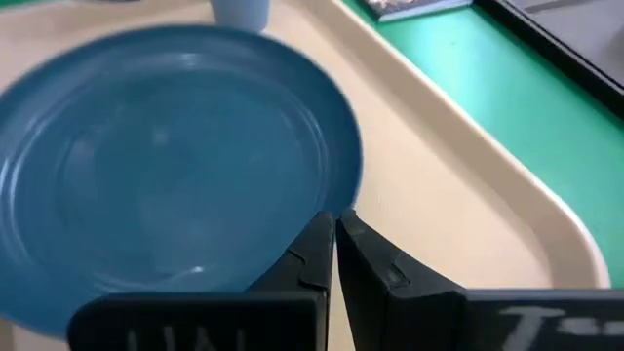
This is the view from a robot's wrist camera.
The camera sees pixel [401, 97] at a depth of 0.295 m.
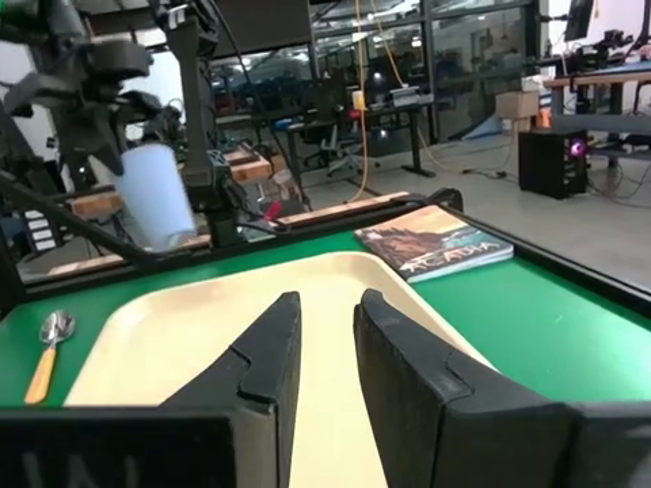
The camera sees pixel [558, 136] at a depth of 3.660 m.
